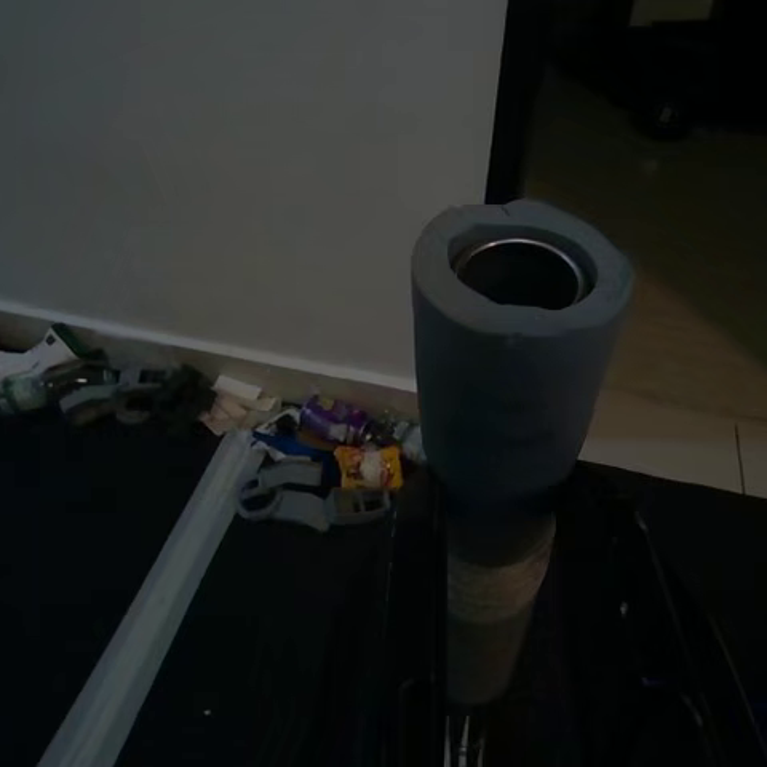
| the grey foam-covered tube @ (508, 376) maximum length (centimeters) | 4.0 |
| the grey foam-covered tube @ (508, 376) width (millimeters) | 24 |
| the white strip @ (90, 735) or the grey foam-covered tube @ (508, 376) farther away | white strip |
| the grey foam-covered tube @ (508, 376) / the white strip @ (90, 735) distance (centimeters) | 54.6 |
